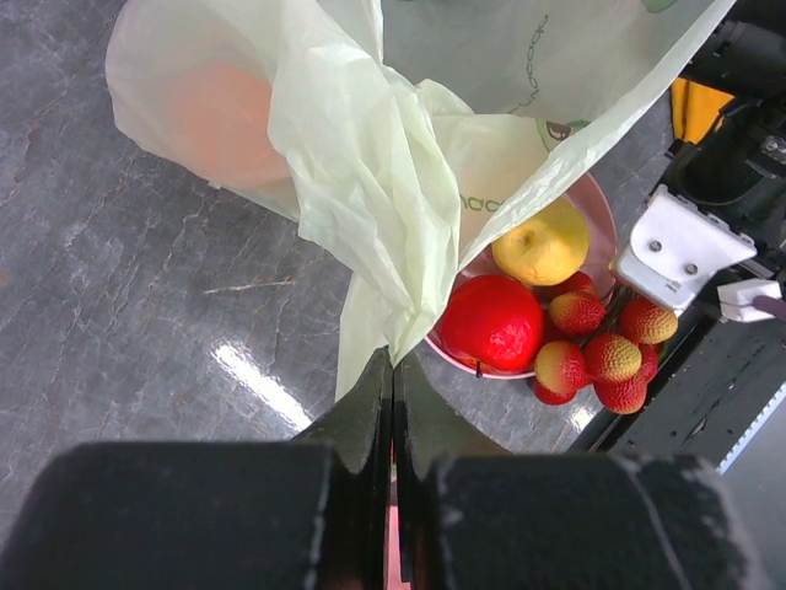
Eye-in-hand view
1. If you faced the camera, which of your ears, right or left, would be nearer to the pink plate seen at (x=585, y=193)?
Left
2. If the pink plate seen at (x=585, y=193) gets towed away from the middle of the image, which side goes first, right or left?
Right
